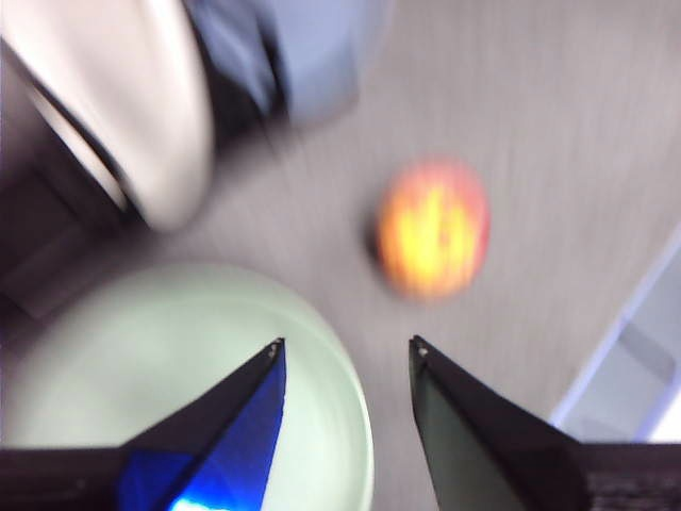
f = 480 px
- Does pixel (27, 210) appear closer to the camera than pixel (259, 434) in this picture?
- No
- What's the distance between pixel (27, 210) and the apple at (433, 227)?
- 302 mm
- How much distance lies between pixel (331, 135) and pixel (259, 434), point to point?
- 352 mm
- Out of the apple at (433, 227) and pixel (605, 225), which is closer in?
- The apple at (433, 227)
- Quick one: depth of pixel (471, 233)?
- 321 mm
- which is deeper pixel (331, 135) or pixel (526, 345)
- Pixel (331, 135)
